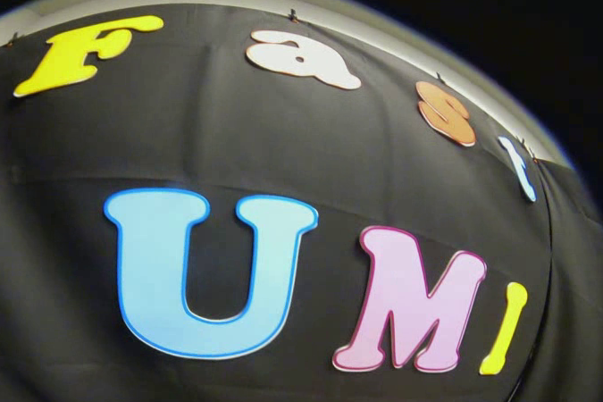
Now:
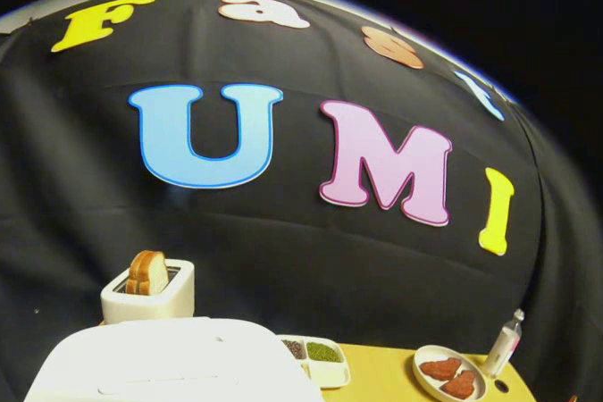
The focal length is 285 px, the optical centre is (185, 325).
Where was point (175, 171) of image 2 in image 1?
[163, 335]
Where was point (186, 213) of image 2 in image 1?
[174, 378]
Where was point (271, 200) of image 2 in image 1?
[275, 368]
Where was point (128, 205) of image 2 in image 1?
[102, 362]
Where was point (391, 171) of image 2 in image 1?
[417, 322]
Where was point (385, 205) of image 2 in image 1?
[399, 363]
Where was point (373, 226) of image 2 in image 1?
[381, 386]
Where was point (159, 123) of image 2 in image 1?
[145, 257]
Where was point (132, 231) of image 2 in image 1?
[108, 391]
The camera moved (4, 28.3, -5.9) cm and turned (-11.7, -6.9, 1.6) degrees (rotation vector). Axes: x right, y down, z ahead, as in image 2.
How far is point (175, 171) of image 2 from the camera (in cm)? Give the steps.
Same point in image 1: (163, 335)
Lens distortion: too large to triangulate
Estimated depth ~ 52.5 cm
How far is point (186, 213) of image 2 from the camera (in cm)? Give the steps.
Same point in image 1: (174, 378)
Lens distortion: too large to triangulate
Estimated depth ~ 57.8 cm
